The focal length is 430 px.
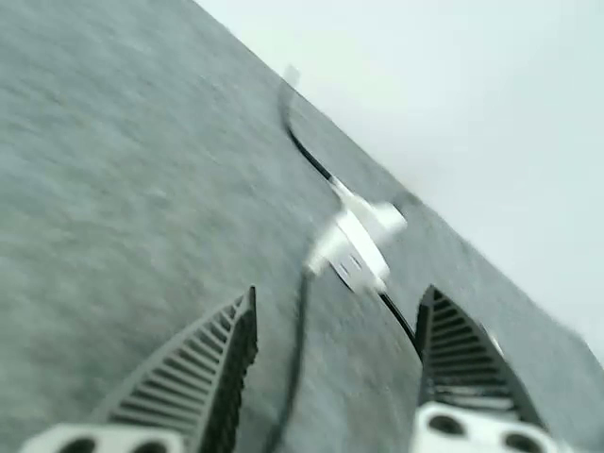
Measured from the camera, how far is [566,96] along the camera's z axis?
41.9 cm

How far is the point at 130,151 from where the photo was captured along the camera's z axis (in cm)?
23.6

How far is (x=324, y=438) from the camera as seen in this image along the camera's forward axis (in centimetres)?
22.5

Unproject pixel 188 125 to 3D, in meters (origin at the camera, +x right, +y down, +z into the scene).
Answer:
(-0.075, -0.068, 0.284)

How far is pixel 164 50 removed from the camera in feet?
1.02

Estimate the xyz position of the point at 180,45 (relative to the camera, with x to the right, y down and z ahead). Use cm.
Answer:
(-9.2, -14.0, 33.0)

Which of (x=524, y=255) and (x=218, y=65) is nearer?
(x=218, y=65)

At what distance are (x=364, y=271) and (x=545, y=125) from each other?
286 mm

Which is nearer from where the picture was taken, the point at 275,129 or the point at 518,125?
the point at 275,129

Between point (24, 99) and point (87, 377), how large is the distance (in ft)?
0.45

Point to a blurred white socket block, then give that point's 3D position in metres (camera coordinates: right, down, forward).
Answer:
[363, 241], at (0.045, 0.010, 0.304)

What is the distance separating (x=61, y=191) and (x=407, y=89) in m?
0.34

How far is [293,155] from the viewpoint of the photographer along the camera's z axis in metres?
0.36

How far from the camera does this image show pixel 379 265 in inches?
11.94

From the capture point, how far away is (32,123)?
0.661 feet

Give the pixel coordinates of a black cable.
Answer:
(302, 150)

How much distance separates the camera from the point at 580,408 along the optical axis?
52.3cm

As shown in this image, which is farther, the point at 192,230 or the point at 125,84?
the point at 125,84

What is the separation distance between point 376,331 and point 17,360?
224 millimetres
